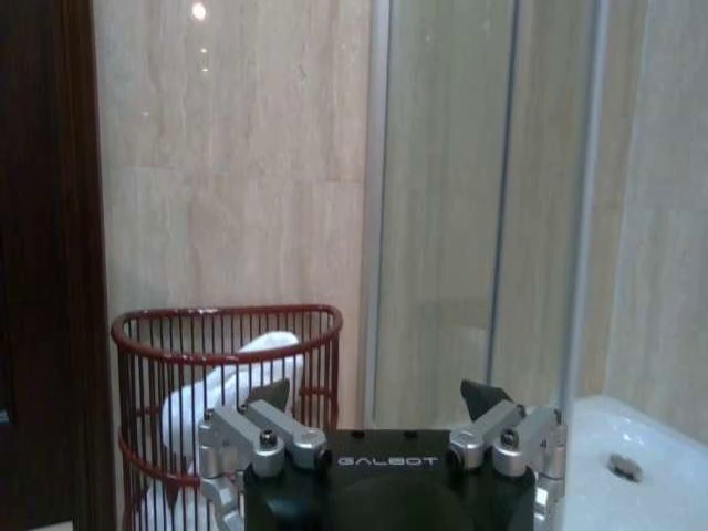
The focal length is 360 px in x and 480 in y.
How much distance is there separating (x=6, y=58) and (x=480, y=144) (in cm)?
83.3

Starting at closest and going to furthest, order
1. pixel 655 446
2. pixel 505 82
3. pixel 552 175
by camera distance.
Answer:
pixel 552 175
pixel 505 82
pixel 655 446

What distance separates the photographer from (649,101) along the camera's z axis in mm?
1033

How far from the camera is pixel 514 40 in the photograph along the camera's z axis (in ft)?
1.463

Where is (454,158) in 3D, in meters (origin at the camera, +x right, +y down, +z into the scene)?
(0.147, -0.132, 0.568)

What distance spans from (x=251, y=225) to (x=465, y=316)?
1.424ft

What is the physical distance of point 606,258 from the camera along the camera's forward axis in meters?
1.103

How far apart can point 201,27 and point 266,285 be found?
0.382 m

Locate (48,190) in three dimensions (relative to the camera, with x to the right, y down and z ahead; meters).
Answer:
(-0.598, -0.113, 0.679)

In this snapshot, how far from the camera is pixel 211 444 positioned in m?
0.152

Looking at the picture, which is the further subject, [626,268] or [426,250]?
[626,268]

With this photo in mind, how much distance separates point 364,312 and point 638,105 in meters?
0.951

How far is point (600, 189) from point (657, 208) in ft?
0.495

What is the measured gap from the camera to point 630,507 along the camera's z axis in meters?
0.792

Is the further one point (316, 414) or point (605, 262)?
point (605, 262)

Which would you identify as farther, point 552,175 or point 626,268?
point 626,268

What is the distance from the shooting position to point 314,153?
0.754 metres

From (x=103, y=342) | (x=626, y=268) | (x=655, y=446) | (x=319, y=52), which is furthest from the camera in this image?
(x=626, y=268)

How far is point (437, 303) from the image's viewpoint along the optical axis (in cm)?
61.5

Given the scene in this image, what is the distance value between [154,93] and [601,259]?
121.3 cm

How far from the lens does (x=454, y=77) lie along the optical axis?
1.864 feet

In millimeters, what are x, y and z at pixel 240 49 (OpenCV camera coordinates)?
(-229, -316, 683)

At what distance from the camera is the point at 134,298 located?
66.1cm
